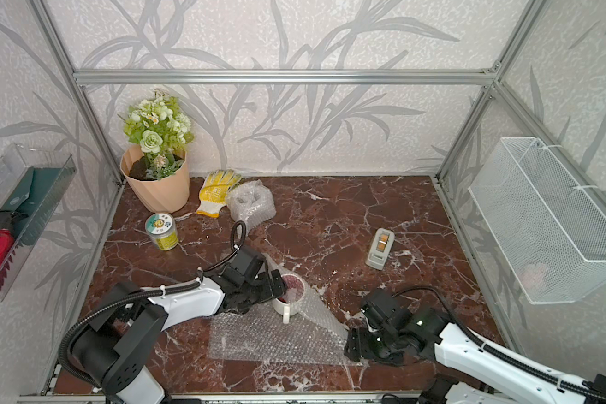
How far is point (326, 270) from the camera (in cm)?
98.5
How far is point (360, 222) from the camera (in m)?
1.100
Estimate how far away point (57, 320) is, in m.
0.925
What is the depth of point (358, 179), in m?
1.227
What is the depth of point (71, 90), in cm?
96.2
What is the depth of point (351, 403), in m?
0.783
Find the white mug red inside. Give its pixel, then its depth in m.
(288, 304), 0.834 m
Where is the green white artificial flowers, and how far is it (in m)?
(155, 123), 0.951 m
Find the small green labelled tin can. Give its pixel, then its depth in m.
(162, 230), 0.978 m
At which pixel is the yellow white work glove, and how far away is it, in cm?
(216, 185), 119.6 cm
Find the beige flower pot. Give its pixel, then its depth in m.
(166, 194), 1.017 m
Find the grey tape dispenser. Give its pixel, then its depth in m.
(377, 255), 0.983 m
